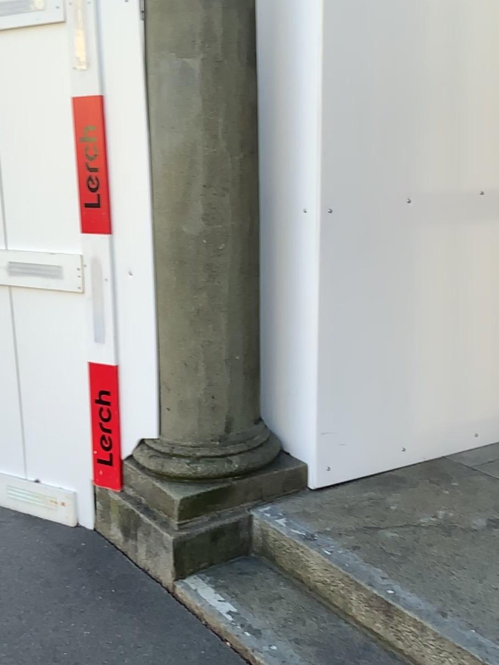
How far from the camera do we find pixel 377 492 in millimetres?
3347

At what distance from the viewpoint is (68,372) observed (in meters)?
3.57

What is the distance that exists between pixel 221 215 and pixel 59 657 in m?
1.51

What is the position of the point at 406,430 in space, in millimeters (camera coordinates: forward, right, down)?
(3534, 635, 395)

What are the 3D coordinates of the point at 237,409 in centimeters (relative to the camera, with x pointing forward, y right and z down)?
(331, -4, 29)

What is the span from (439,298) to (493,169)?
59cm

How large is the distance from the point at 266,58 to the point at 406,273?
99 centimetres

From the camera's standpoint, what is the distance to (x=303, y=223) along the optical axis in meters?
3.19

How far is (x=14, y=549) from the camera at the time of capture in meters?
3.46

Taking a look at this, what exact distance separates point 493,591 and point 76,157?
2087mm

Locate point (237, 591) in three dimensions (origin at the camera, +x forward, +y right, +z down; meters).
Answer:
(2.98, -0.04, 0.86)

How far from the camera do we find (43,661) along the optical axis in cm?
271

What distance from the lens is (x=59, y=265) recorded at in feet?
11.4

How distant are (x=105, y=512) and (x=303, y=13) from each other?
205 centimetres

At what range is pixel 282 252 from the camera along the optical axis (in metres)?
3.38

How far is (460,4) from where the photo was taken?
332 cm

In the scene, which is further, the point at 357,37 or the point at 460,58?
the point at 460,58

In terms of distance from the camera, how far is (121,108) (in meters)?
3.14

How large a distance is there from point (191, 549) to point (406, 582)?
2.70 feet
